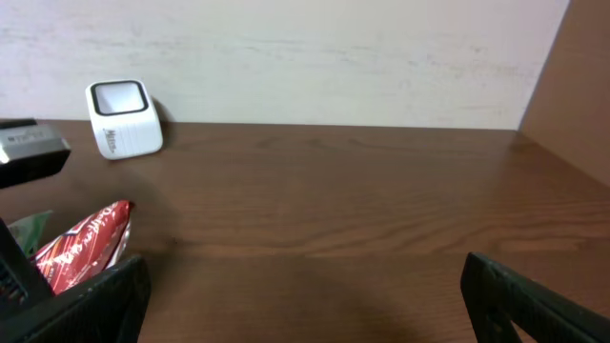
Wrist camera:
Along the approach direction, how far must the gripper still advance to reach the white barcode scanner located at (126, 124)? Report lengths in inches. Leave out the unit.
13.9
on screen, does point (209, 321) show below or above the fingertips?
below
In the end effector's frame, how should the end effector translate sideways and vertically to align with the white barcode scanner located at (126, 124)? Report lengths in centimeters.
25.3 to the left, 5.1 down
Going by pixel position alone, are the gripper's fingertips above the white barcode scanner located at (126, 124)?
no
